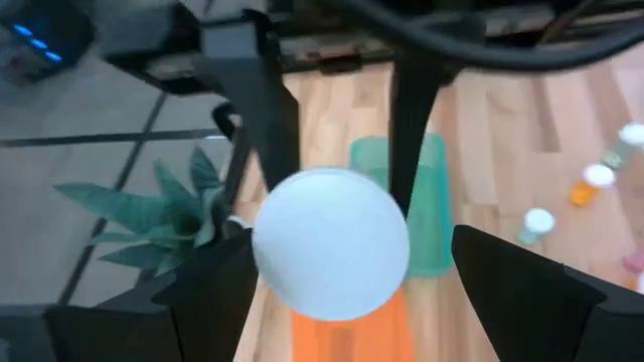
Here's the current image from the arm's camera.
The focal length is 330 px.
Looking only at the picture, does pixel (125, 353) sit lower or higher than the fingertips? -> lower
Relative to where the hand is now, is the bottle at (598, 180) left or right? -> right
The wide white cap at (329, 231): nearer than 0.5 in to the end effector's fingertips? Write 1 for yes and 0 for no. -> 0
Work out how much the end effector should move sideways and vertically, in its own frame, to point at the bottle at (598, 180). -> 11.6 in to the right, 2.5 in down
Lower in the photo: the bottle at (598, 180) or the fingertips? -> the fingertips
